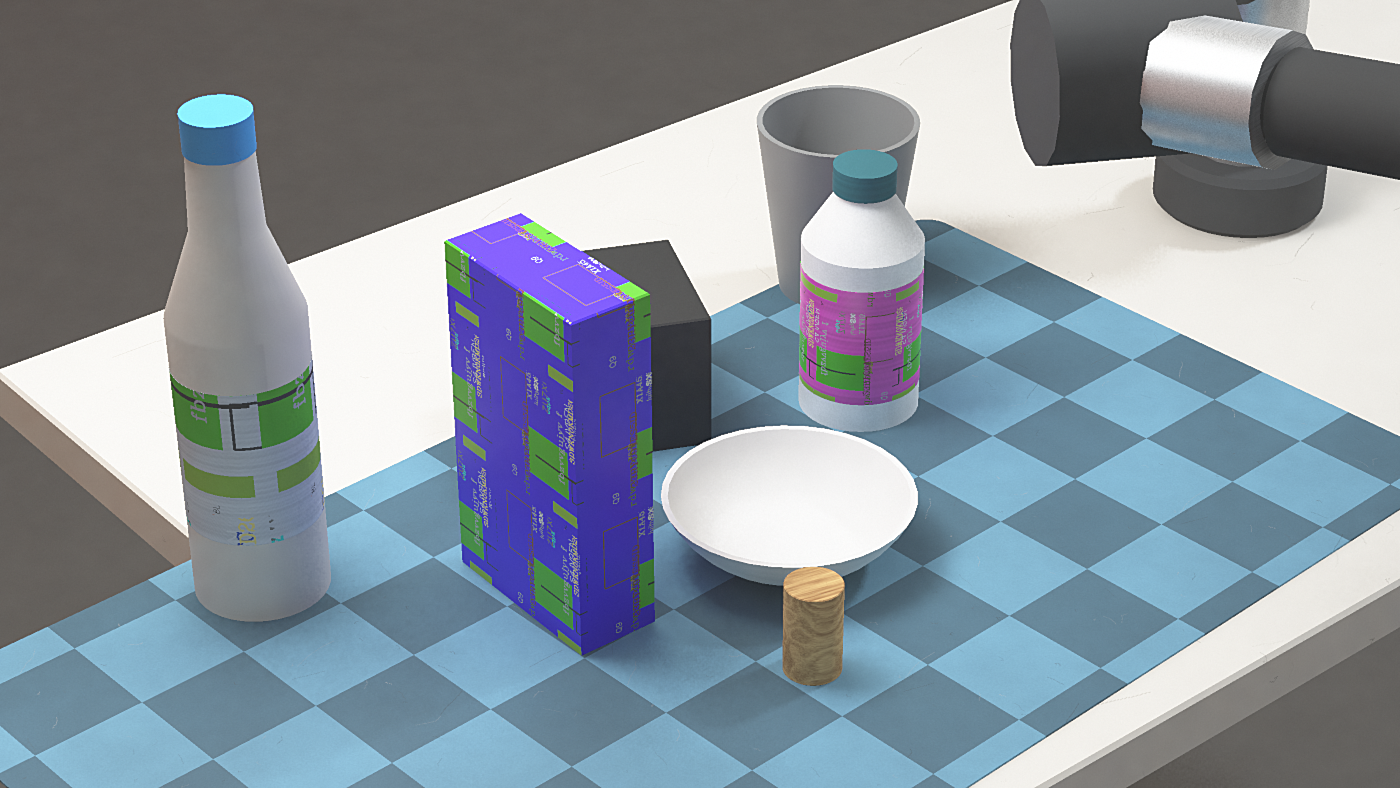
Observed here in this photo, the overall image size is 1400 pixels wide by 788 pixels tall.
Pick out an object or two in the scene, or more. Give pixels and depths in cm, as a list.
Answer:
- bottle [861, 300]: 134.7 cm
- box [553, 429]: 118.6 cm

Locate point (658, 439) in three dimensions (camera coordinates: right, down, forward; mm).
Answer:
(-20, 22, 1367)

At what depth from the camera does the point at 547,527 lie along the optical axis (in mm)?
1218

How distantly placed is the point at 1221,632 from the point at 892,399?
0.213 meters

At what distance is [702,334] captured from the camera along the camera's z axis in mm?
1343

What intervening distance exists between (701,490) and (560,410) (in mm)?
153

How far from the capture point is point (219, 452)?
47.66 inches

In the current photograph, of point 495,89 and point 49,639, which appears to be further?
point 495,89

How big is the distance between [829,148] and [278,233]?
1819mm

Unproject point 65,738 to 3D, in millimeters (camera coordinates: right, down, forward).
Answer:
(-260, 141, 1186)

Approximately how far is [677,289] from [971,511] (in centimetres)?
17.4

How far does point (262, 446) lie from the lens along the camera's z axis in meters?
1.210

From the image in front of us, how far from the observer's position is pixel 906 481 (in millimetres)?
1295

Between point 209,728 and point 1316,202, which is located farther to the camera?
point 1316,202

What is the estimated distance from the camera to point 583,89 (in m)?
3.556

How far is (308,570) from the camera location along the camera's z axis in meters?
1.255

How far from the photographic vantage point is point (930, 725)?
119.2 cm

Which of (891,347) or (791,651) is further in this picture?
(891,347)
